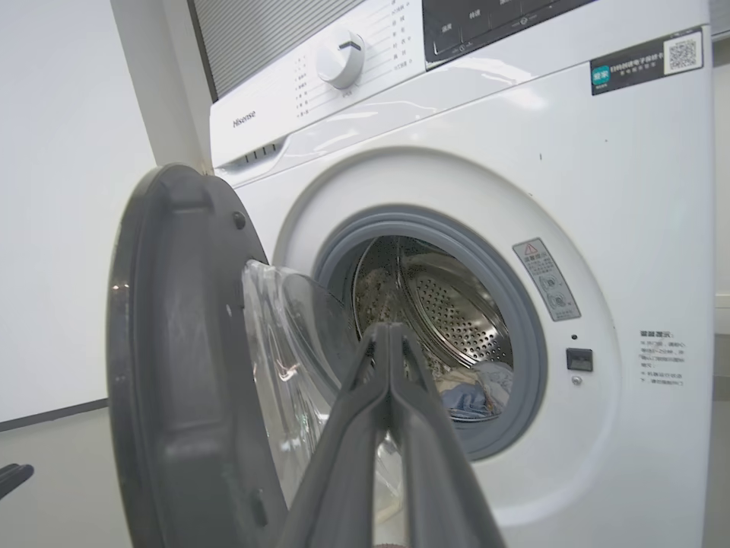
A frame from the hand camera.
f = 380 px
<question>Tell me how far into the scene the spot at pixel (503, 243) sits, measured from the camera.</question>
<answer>0.339 m</answer>
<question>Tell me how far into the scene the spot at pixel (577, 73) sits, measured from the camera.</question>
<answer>0.260 m</answer>
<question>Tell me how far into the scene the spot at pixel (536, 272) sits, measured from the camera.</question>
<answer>0.327 m</answer>
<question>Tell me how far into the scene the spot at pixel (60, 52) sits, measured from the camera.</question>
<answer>1.053 m</answer>
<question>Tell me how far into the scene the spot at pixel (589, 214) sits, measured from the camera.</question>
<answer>0.276 m</answer>
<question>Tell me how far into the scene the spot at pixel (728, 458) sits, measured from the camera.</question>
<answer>0.657 m</answer>
